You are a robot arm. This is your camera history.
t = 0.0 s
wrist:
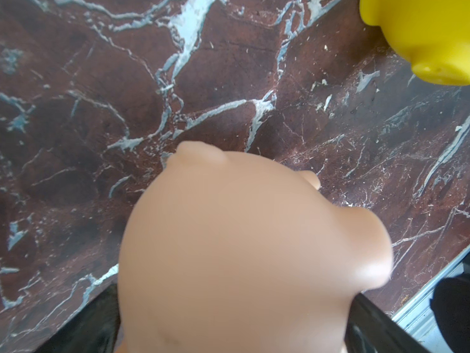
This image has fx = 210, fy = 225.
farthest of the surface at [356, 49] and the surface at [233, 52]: surface at [356, 49]
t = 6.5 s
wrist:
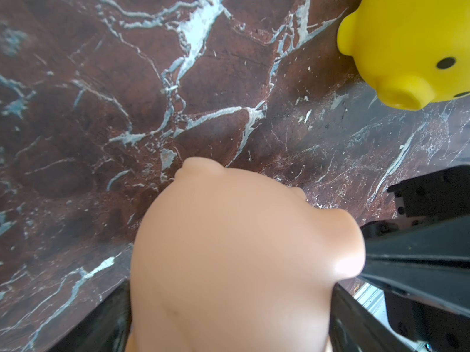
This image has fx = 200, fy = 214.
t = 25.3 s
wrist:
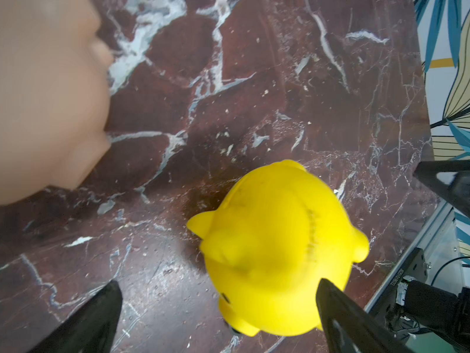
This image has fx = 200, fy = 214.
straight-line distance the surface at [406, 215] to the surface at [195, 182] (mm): 441
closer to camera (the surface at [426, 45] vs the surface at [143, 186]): surface at [143, 186]
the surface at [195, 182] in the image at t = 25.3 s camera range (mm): 181
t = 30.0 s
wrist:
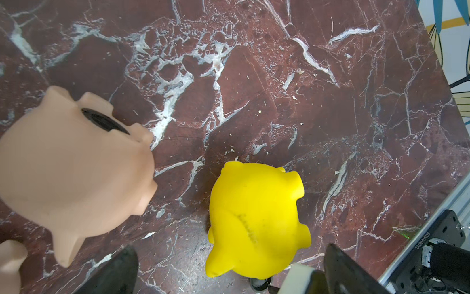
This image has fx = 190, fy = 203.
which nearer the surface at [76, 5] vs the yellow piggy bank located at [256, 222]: yellow piggy bank located at [256, 222]
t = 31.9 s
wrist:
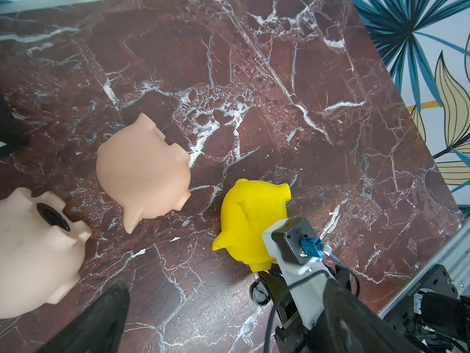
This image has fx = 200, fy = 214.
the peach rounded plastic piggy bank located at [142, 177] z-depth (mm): 214
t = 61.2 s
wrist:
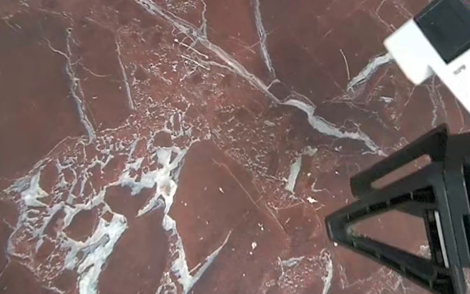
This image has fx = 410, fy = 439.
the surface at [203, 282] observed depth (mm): 341
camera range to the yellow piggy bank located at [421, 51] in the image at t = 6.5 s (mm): 122
